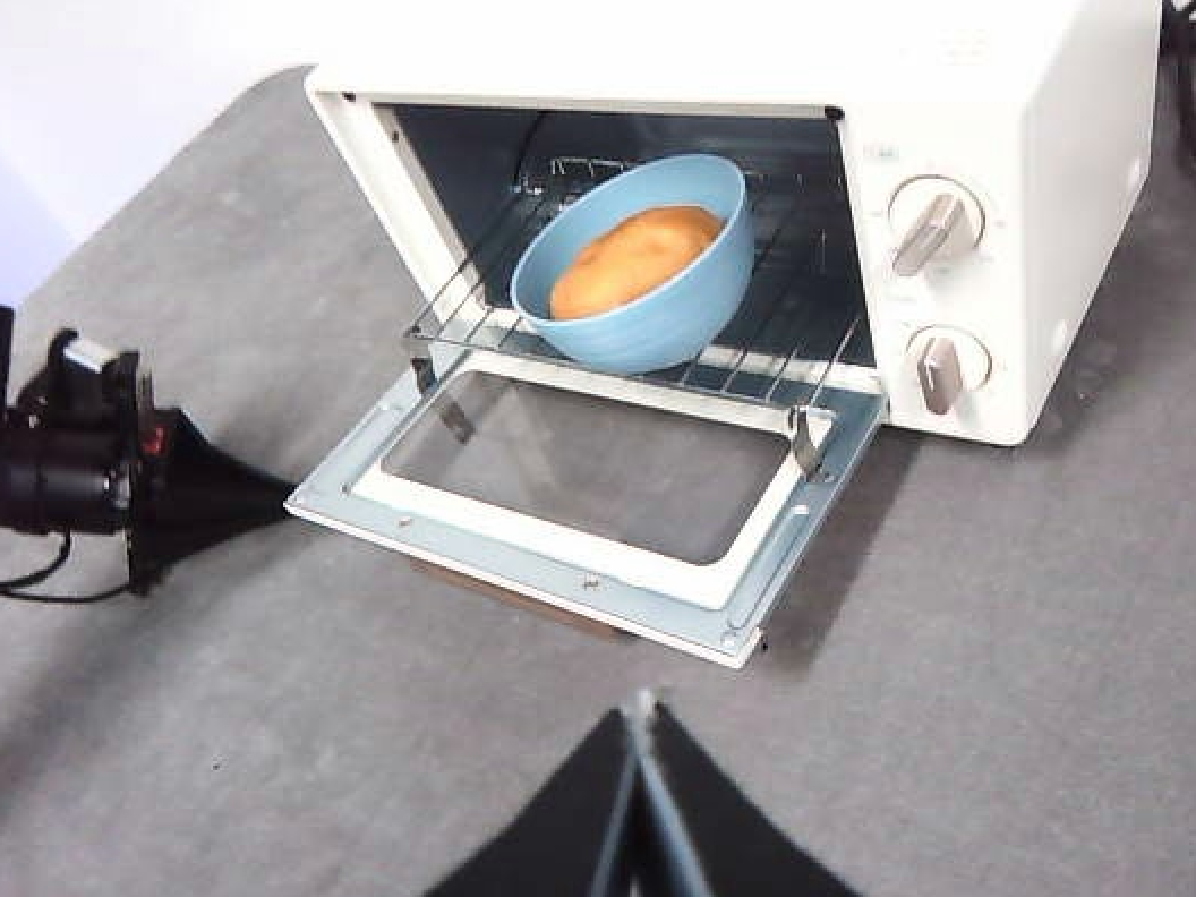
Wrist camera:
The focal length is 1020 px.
The blue bowl at <664, 327> is roughly 11 cm across.
Measured from the camera, the blue bowl at <664, 327> is 45 cm away.
